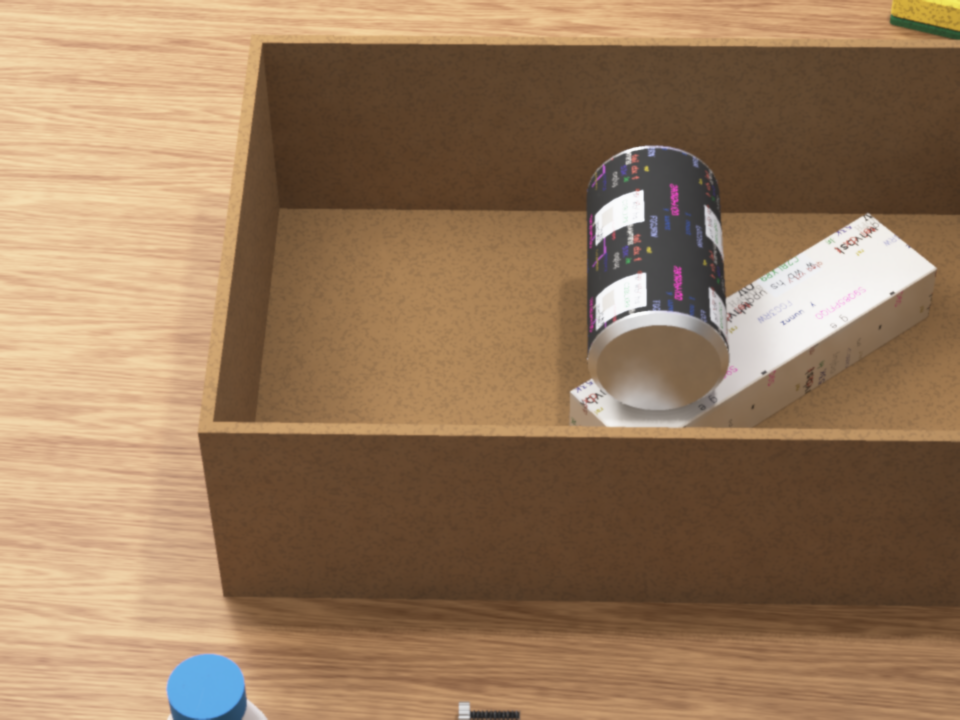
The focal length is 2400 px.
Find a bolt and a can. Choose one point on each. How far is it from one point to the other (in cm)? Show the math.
Bolt: pixel (484, 715), depth ≈ 107.0 cm
Can: pixel (655, 279), depth ≈ 111.2 cm
Difference in the image plane ≈ 21.1 cm
Depth difference = 111.2 − 107.0 = 4.2 cm
Straight-line distance = √(difference in the image plane² + depth difference²) = √(21.1² + 4.2²) = 21.5 cm
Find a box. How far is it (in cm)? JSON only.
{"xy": [795, 330], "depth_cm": 117.7}
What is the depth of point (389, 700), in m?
1.08
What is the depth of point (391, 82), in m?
1.22
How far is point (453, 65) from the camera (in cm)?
121.1
